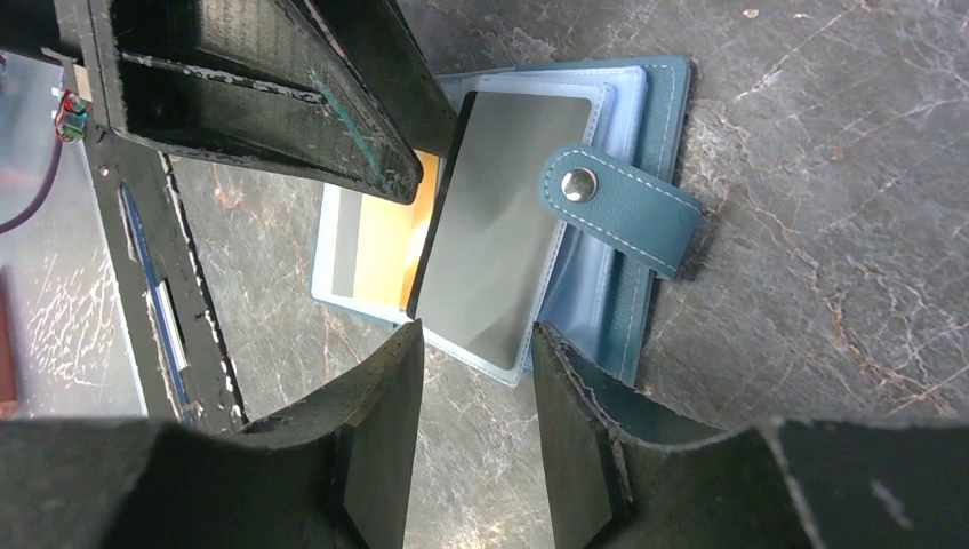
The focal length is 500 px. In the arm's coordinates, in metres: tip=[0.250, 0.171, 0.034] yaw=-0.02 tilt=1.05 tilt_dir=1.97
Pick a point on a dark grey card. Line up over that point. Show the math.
Dark grey card: at (496, 229)
Where the gripper would land: (504, 328)
Error right in the image ≈ -0.004 m
Error up in the image ≈ 0.032 m
Image right, in the arm's axes = (cos(yaw), sin(yaw)) = (cos(-0.02), sin(-0.02)) = (1.000, -0.020)
Image up, in the arm's axes = (-sin(yaw), cos(yaw)) = (0.020, 1.000)
Move = error right × image right + error up × image up = -0.004 × (1.000, -0.020) + 0.032 × (0.020, 1.000) = (-0.003, 0.032) m
Target = tip + move = (0.250, 0.171) + (-0.003, 0.032) = (0.247, 0.203) m
Length of the move = √((-0.003)² + 0.032²) = 0.032 m
Already lined up (within 0.02 m)? 0.032 ≥ 0.02, so no
